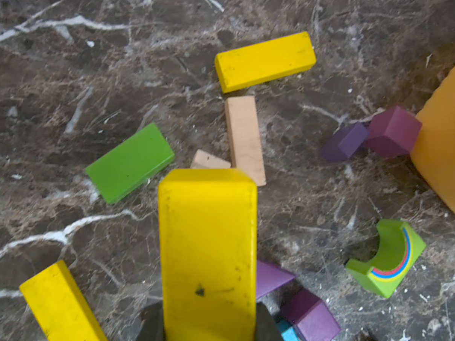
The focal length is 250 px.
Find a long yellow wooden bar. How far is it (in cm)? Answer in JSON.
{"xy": [208, 246], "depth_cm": 7.3}
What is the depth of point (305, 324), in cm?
19.9
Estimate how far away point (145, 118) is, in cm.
22.3
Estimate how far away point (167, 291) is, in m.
0.075
